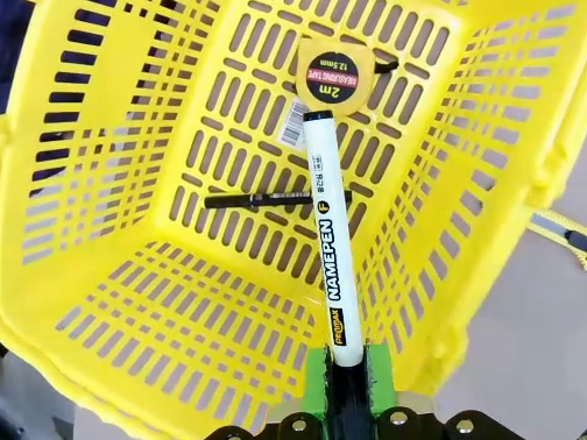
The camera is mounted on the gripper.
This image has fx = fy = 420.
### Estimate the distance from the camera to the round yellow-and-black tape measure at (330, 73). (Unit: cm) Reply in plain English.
Depth: 30.2 cm.

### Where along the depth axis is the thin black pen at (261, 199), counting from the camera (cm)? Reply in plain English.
Around 35.0 cm.

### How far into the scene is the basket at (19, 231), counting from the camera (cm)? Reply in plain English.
I'd say 22.1 cm.

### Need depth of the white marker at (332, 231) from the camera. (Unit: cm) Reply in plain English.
It's roughly 12.7 cm from the lens.

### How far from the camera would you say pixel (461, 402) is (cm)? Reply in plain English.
Estimated at 38.8 cm.

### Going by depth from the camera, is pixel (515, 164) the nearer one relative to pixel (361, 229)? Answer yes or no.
yes

